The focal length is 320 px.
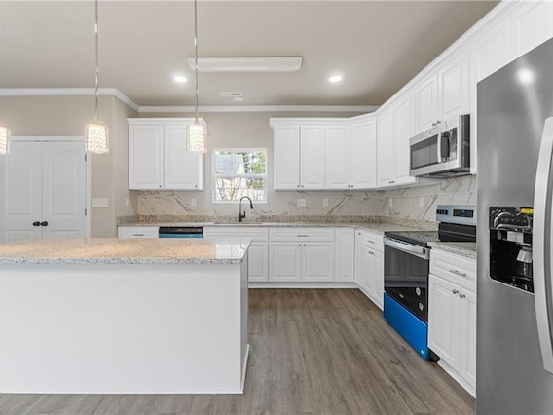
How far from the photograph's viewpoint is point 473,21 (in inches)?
109

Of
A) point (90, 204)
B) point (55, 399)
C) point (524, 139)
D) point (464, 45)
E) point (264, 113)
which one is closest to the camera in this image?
point (524, 139)

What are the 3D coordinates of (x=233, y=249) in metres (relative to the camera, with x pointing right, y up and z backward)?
(-0.29, -0.29, -2.17)

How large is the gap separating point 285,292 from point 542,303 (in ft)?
11.3

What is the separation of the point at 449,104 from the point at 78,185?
4.42 metres

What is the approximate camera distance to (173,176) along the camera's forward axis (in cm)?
471

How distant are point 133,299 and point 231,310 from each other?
618 millimetres

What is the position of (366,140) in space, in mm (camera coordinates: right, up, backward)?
(1249, 928, -4505)

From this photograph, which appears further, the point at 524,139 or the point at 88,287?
the point at 88,287

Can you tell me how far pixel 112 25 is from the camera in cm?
280

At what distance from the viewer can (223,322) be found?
2.01 metres

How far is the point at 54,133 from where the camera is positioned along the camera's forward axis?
14.0 feet

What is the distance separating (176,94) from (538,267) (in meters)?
4.44

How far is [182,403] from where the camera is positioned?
1928mm

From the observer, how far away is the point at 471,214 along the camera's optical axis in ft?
8.83

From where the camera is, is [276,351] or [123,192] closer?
[276,351]

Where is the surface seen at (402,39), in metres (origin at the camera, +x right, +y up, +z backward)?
(1.18, 1.58, -3.05)

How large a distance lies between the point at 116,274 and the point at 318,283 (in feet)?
10.2

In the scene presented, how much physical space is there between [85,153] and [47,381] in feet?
10.2

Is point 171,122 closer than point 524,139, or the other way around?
point 524,139

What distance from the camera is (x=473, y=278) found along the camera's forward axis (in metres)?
1.92

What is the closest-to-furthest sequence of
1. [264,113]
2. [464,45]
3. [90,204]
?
[464,45]
[90,204]
[264,113]

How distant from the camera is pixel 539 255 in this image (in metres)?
1.09
